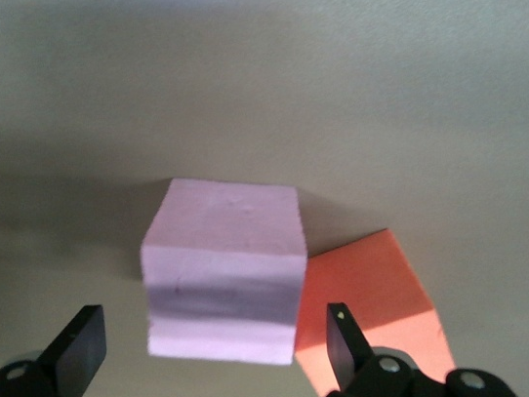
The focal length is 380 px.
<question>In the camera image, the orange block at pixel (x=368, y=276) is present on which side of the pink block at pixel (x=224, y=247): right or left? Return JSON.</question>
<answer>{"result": "right"}</answer>
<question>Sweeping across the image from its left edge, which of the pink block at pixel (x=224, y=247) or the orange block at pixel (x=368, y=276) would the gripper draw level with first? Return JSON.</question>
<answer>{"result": "the pink block"}</answer>
